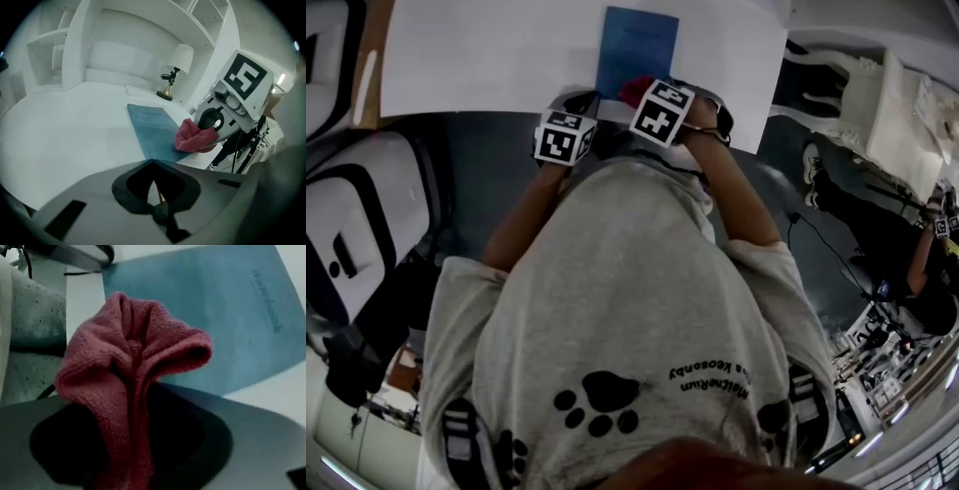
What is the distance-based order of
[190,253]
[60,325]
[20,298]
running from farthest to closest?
[60,325] > [20,298] > [190,253]

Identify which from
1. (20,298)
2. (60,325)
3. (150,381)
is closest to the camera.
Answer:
(150,381)

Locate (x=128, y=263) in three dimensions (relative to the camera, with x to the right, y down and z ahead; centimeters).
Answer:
(-2.4, -10.6, 13.0)

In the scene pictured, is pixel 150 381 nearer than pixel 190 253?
Yes

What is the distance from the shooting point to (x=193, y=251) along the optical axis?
0.425 feet

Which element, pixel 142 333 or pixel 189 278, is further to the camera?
pixel 189 278

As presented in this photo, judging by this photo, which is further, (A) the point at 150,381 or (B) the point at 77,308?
(B) the point at 77,308

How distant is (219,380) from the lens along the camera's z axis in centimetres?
14.1

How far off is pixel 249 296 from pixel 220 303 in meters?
0.036

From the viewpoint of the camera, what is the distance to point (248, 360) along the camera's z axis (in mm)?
139

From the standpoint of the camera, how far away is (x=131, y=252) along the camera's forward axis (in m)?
0.130

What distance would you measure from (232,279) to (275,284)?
57 millimetres

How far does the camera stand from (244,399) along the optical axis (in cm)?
14.7

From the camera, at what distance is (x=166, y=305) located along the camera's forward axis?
0.434ft

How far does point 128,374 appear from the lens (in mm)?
96

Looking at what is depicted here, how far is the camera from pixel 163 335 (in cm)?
9.9

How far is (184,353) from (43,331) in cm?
28.5

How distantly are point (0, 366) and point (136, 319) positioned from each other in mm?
183

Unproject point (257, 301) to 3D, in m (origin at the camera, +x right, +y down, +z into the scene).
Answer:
(0.111, -0.059, 0.133)

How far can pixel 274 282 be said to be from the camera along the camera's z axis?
0.430ft

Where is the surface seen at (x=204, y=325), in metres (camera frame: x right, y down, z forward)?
(0.048, -0.036, 0.135)

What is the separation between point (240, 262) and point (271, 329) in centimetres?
8.0
